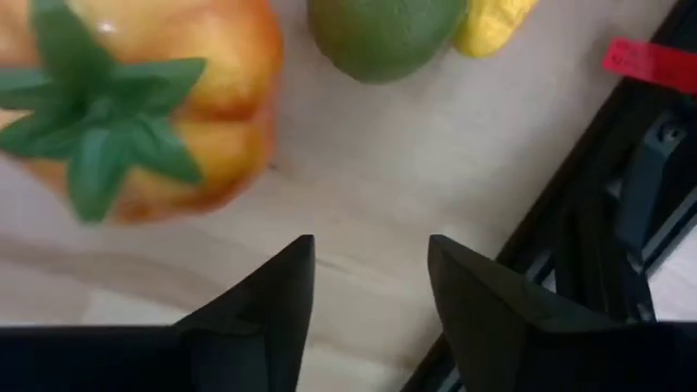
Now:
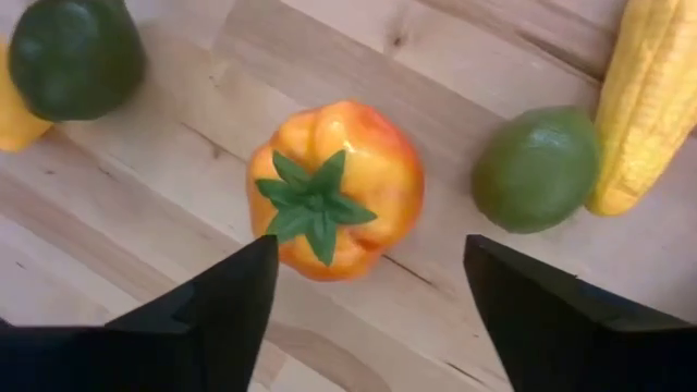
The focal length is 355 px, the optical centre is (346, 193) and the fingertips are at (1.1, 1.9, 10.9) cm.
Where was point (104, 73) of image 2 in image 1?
out of view
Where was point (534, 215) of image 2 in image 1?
[399, 50]
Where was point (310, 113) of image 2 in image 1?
out of view
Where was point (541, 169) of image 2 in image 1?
out of view
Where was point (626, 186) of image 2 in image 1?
[503, 10]
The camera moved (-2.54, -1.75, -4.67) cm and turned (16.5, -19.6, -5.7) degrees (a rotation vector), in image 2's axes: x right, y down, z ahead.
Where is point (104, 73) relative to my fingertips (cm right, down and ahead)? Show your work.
In image 1: out of view, so can't triangulate
Depth: about 18.0 cm
Right of the camera: about -12.5 cm
Down from the camera: about -6.2 cm
From the fingertips = (right, down, depth) - fingertips = (-12.5, -6.2, 18.0) - (1.1, 1.9, 10.9) = (-13.6, -8.1, 7.1) cm
Would closing now pinch that exact spot? no
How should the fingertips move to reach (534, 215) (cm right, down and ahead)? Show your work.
In image 1: (399, 50)
Lens distortion: small
With the camera's turn undone = (399, 50) rotated by (-16.5, 19.6, 5.7) degrees = (537, 162)
Shift in y = 162 - 215 = -53 px
Pixels from centre = 162 - 193 = -31 px
Depth = (focal length * move down - pixels from centre * move ahead) / shift = (355 * (-1.75) - (-31) * (-4.67)) / (-53) = (-621.25 - 144.77) / (-53) = -766.02 / (-53) = 14.5 cm
Right of the camera = (x - centre x) * depth / focal length = (534 - 346) * 14.5 / 355 = 7.7 cm
Down from the camera = (y - centre y) * depth / focal length = (215 - 193) * 14.5 / 355 = 0.9 cm
From the fingertips = (right, down, depth) - fingertips = (7.7, 0.9, 14.5) - (1.1, 1.9, 10.9) = (6.6, -1.0, 3.6) cm
Would closing now pinch that exact spot? no
